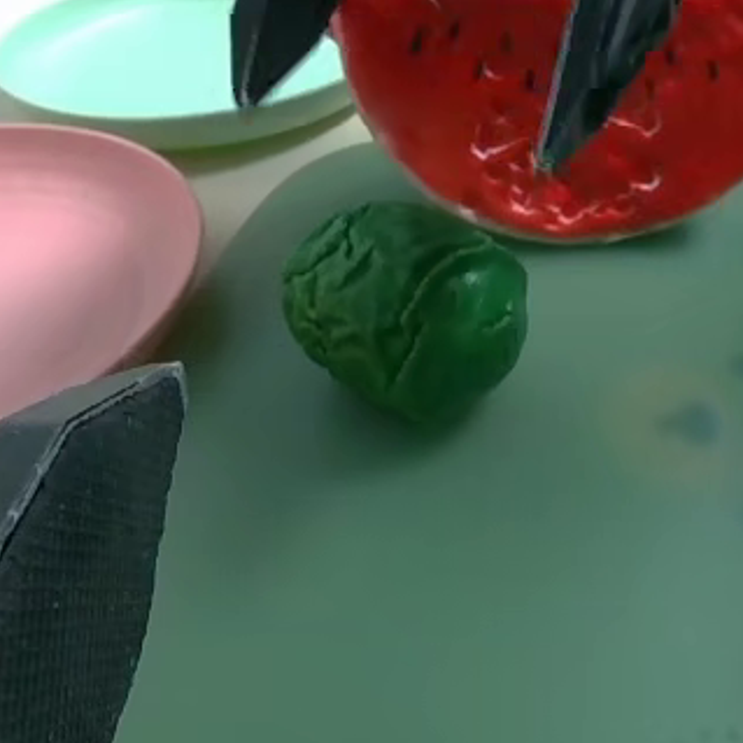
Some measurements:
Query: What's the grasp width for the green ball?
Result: 0.064 m
